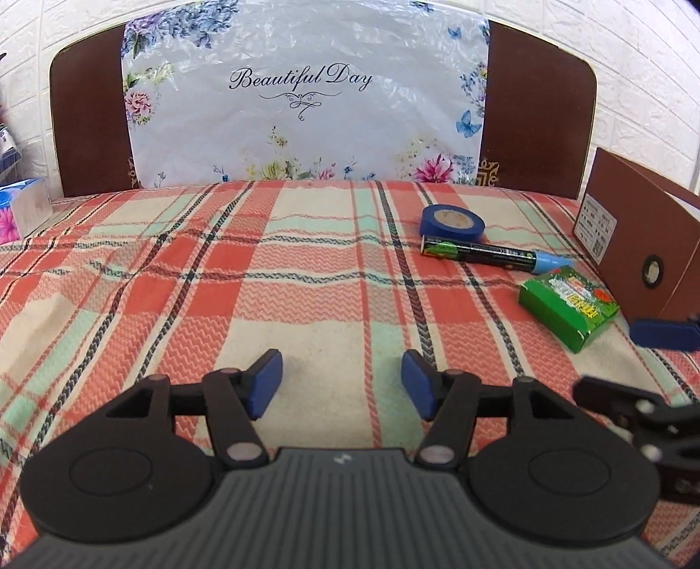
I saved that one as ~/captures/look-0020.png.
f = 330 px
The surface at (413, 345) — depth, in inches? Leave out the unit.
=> 6.4
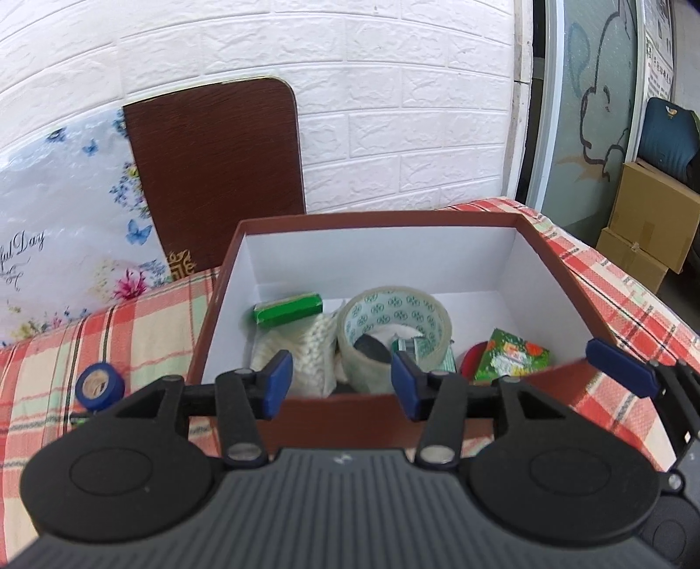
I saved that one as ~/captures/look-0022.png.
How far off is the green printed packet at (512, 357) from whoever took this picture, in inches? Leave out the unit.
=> 9.3
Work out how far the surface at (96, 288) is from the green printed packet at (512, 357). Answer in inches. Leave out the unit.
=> 18.9
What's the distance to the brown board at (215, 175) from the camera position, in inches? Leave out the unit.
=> 14.1
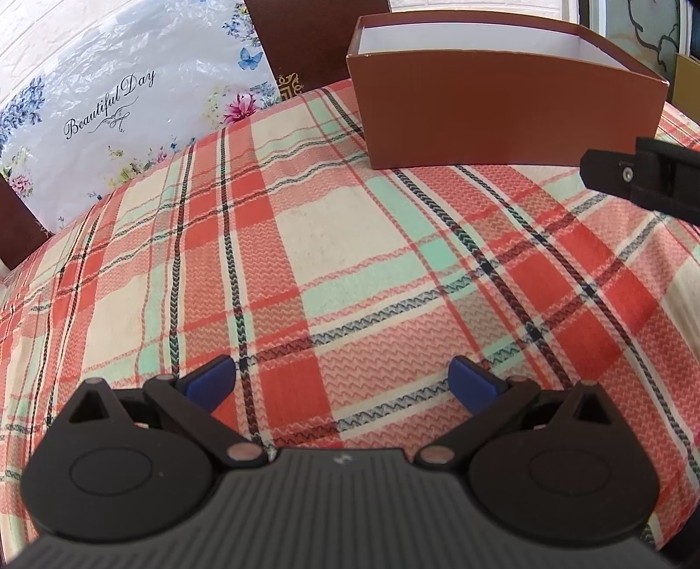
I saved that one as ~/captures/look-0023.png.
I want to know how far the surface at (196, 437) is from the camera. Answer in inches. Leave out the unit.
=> 2.4
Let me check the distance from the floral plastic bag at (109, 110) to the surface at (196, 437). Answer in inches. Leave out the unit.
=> 18.9
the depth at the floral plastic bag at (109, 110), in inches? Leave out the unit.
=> 12.8
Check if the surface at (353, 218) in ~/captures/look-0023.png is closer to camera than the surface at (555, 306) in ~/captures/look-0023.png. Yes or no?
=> No.
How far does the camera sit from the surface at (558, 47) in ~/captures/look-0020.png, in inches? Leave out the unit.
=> 11.4
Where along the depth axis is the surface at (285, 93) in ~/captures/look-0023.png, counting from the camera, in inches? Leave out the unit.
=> 16.4
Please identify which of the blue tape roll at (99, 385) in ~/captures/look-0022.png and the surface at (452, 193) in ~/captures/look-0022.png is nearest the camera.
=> blue tape roll at (99, 385) in ~/captures/look-0022.png
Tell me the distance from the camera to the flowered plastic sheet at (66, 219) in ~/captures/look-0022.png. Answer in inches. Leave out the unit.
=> 11.2
